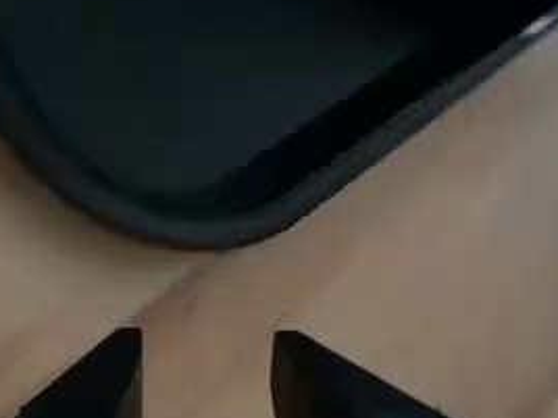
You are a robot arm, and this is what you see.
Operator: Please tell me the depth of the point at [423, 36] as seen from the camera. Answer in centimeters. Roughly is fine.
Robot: 31 cm
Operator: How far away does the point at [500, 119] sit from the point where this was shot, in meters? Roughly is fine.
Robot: 0.33 m
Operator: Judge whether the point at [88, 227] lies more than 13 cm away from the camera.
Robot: yes
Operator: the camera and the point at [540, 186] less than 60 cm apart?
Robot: yes
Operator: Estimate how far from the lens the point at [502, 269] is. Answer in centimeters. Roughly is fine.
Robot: 31 cm
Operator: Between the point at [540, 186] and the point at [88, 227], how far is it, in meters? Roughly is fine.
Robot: 0.23 m
